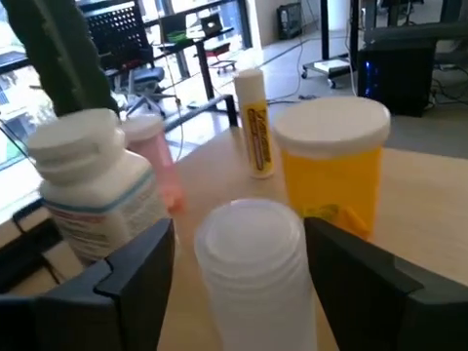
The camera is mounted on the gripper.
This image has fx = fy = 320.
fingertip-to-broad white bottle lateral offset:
left: 6 cm
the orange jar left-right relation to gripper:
right
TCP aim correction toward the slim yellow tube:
right: 1 cm, then up: 2 cm
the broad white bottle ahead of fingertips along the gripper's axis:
2 cm
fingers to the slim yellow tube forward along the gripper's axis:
10 cm
